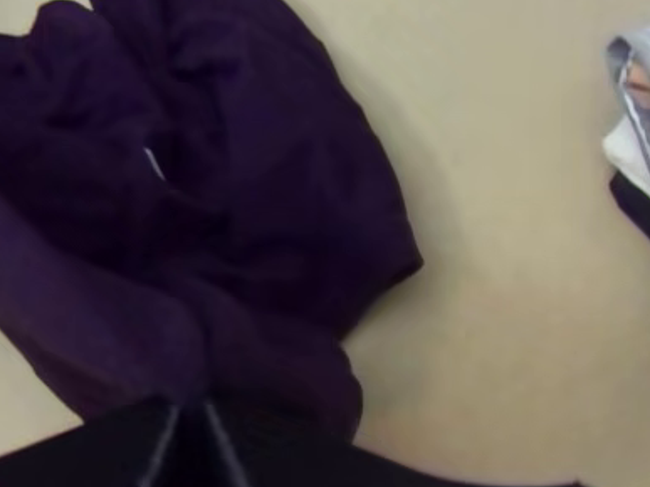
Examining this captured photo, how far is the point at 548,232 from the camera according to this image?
315 millimetres

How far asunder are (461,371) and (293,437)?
0.238 metres

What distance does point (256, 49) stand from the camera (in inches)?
12.39

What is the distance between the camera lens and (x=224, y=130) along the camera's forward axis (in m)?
0.317

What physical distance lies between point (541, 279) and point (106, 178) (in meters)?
0.252

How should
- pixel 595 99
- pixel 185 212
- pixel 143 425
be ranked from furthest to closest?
pixel 595 99 → pixel 185 212 → pixel 143 425

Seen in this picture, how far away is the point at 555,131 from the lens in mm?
336

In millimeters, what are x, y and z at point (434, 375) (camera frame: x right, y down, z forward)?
(59, 68, 294)

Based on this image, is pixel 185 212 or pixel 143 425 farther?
pixel 185 212

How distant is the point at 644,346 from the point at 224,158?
10.19 inches

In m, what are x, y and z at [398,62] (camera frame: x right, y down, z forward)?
(0.051, -0.116, 0.363)

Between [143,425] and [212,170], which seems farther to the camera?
[212,170]

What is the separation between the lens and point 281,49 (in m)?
0.319

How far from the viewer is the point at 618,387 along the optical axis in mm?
280

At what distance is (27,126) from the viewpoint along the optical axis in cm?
33.5

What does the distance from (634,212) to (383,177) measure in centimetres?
15.5

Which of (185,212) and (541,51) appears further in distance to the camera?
(541,51)

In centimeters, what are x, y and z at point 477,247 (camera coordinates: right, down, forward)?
(8.6, 0.2, 31.6)

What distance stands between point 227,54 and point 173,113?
0.049 m

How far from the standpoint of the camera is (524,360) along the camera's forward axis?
29.2 centimetres

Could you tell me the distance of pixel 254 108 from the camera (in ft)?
0.985

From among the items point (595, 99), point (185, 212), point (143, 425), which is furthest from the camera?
point (595, 99)

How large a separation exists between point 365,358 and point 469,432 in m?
0.068
